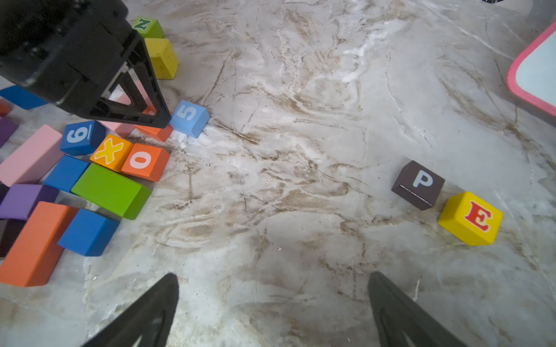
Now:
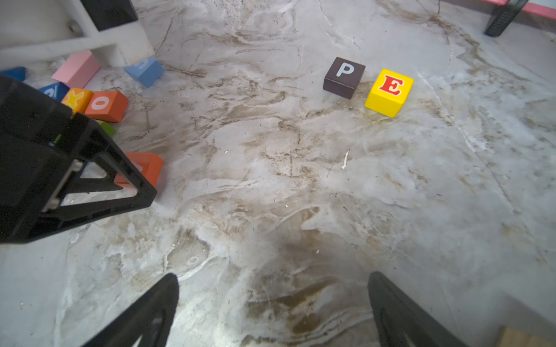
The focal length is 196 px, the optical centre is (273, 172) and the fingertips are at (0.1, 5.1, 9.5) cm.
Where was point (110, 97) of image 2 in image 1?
[152, 155]
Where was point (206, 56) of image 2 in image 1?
[260, 118]
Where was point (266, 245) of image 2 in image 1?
out of view
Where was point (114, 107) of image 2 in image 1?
[155, 168]
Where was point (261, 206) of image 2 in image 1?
[319, 334]
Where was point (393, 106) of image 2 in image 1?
[478, 240]
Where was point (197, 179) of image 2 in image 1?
[244, 279]
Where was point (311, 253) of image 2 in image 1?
out of view
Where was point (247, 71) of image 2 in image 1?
[305, 147]
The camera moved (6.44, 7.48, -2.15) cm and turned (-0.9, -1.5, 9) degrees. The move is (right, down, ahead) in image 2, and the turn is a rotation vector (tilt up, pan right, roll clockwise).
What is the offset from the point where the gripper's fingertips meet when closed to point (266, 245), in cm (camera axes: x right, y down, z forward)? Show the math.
Same point in image 1: out of view, so can't triangulate
Depth by eye ≈ 15.4 cm
Right of the camera ≈ -0.6 cm
Down from the camera ≈ 5.4 cm
From the fingertips = (right, down, depth) − fingertips = (-0.6, 5.4, 15.4) − (0.1, 5.1, 9.5) = (-0.7, 0.3, 5.9) cm
Would closing now pinch that exact spot? no
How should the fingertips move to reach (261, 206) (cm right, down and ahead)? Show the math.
Same point in image 1: (319, 334)
Lens distortion: small
Without the rotation = (319, 334) rotated by (0.9, 1.5, -9) degrees = (348, 321)
Disparity in y = 321 − 206 = 115 px
Pixels from centre = 321 − 172 = 149 px
Depth = (focal length × move down − pixels from centre × move ahead) ÷ disparity = (196 × 7.48 − 149 × (-2.15)) ÷ 115 = (1466.08 − (-320.35)) ÷ 115 = 1786.43 ÷ 115 = 15.5 cm
Right of the camera = (x − centre x) × depth ÷ focal length = (261 − 273) × 15.5 ÷ 196 = -0.9 cm
Down from the camera = (y − centre y) × depth ÷ focal length = (206 − 172) × 15.5 ÷ 196 = 2.7 cm
From the fingertips = (right, down, depth) − fingertips = (-0.9, 2.7, 15.5) − (0.1, 5.1, 9.5) = (-1.0, -2.4, 6.0) cm
Would closing now pinch that exact spot? no
